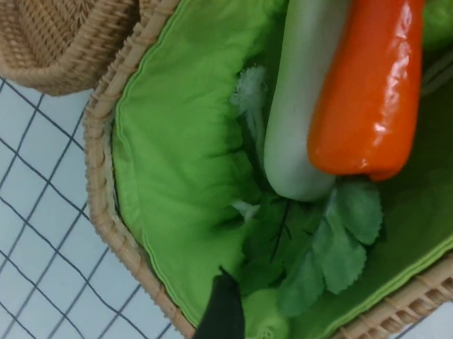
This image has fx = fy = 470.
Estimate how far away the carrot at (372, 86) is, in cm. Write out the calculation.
Physical size ≈ 3.8 cm
Edges: (326, 79), (419, 93)
Apparent size = √((419 − 326)² + (93 − 79)²) = 94 px
Distance = focal length × physical size ÷ apparent size = 470 × 3.8 ÷ 94 = 19.0 cm
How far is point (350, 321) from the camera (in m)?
0.190
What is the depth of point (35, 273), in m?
0.438
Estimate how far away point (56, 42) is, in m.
0.292
